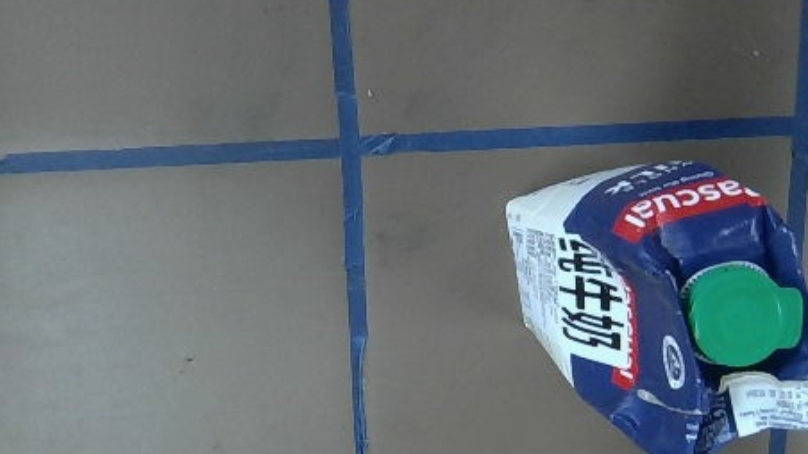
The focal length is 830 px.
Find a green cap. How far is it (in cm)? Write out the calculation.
Position in the image: (742, 317)
Edges: (689, 315), (801, 315)
Size in pixels = 801 − 689 = 112 px
Actual size ≈ 3.5 cm
Depth = focal length × actual size / size in pixels = 830 × 3.5 / 112 = 25.9 cm
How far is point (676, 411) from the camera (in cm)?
26.7
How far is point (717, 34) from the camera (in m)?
0.417
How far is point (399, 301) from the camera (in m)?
0.445
